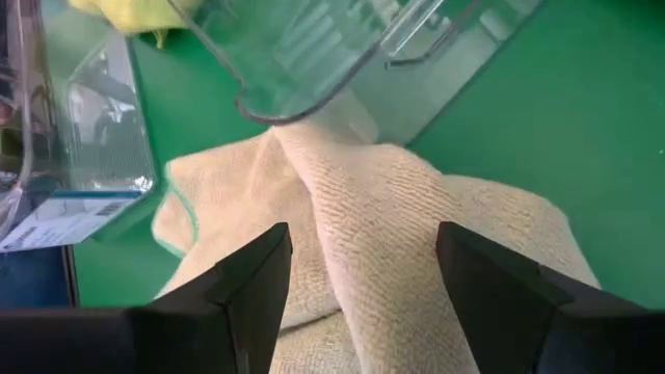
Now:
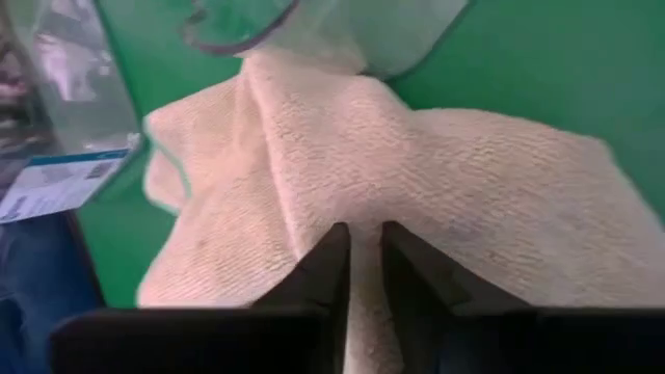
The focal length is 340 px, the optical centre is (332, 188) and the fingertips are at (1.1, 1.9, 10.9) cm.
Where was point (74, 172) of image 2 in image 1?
[87, 208]
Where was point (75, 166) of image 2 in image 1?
[89, 202]
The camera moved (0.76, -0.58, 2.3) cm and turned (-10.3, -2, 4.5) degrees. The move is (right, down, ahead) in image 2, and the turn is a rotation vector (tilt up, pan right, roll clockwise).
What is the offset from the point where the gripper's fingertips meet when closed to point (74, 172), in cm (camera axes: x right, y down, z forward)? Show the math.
In image 1: (87, 208)
Lens distortion: small
Corrected for the turn = (87, 208) rotated by (10.3, 2, -4.5) degrees = (104, 165)
Shift in x = 104 - 74 = 30 px
Pixels from centre = 104 - 332 = -228 px
Depth = (focal length * move right - pixels from centre * move ahead) / shift = (340 * 0.76 - (-228) * 2.3) / 30 = (258.4 - (-524.4)) / 30 = 782.8 / 30 = 26.1 cm
Right of the camera: about -20.1 cm
Down from the camera: about -1.2 cm
Offset = (right, down, depth) - fingertips = (-20.1, -1.2, 26.1) - (1.1, 1.9, 10.9) = (-21.2, -3.1, 15.2) cm
Would closing now pinch that exact spot? no
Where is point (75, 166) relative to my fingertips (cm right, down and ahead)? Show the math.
In image 1: (89, 202)
Lens distortion: small
Corrected for the turn = (89, 202) rotated by (10.3, 2, -4.5) degrees = (105, 159)
Shift in x = 105 - 75 = 30 px
Pixels from centre = 105 - 332 = -227 px
Depth = (focal length * move right - pixels from centre * move ahead) / shift = (340 * 0.76 - (-227) * 2.3) / 30 = (258.4 - (-522.1)) / 30 = 780.5 / 30 = 26.0 cm
Right of the camera: about -20.0 cm
Down from the camera: about -1.7 cm
Offset = (right, down, depth) - fingertips = (-20.0, -1.7, 26.0) - (1.1, 1.9, 10.9) = (-21.1, -3.6, 15.1) cm
Would closing now pinch that exact spot? no
